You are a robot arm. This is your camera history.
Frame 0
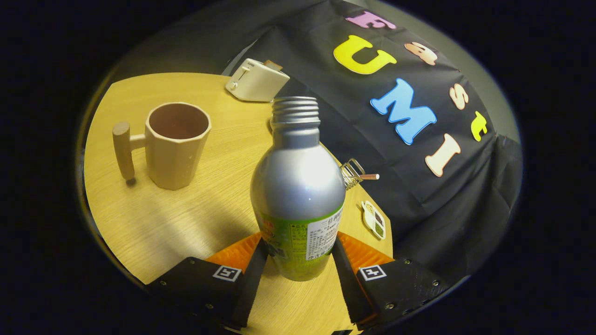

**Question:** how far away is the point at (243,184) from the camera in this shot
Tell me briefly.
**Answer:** 26.6 centimeters from the camera.

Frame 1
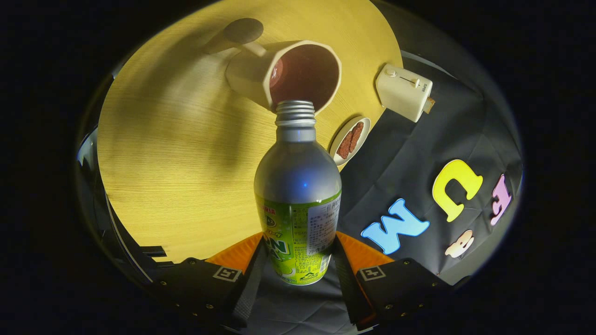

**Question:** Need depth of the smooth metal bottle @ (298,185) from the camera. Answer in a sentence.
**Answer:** I'd say 8.1 centimeters.

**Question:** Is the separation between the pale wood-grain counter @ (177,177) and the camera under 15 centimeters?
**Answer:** no

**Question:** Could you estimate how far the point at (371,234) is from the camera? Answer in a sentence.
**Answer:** It's roughly 74.2 centimeters from the lens.

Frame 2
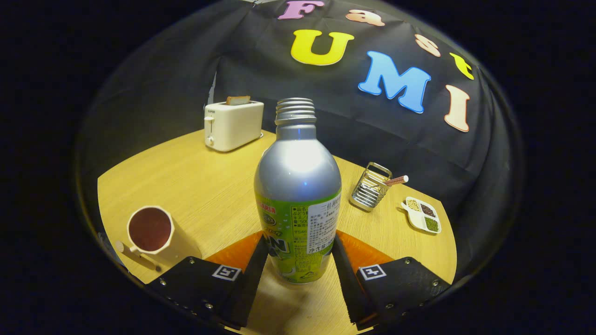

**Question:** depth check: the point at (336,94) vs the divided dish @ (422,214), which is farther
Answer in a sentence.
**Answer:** The point at (336,94) is more distant.

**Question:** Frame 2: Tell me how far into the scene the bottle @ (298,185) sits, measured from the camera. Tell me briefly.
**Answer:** Looks like 7.9 centimeters.

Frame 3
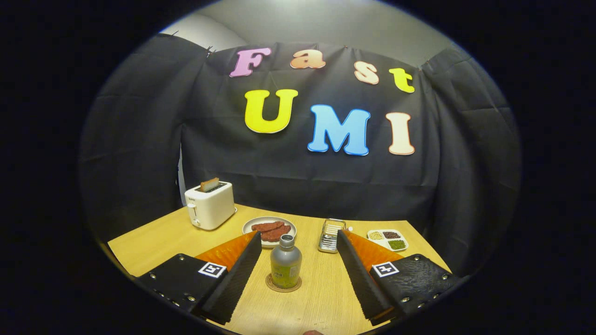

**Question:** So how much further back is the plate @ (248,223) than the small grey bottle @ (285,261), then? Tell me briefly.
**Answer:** 32.5 centimeters.

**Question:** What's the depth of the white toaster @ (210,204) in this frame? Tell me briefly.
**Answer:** Maybe 46.8 centimeters.

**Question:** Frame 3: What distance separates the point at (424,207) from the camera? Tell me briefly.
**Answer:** Close to 65.2 centimeters.

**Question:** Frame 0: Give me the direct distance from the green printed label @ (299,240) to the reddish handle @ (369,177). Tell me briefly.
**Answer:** Close to 33.7 centimeters.

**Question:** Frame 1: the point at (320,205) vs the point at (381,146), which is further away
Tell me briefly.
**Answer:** The point at (381,146), I'd say.

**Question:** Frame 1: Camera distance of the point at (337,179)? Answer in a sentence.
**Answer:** I'd say 9.5 centimeters.

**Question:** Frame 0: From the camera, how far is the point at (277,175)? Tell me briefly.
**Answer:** Looks like 7.9 centimeters.

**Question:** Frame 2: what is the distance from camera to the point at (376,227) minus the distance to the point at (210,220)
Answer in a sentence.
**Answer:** I'd say 6.3 centimeters.

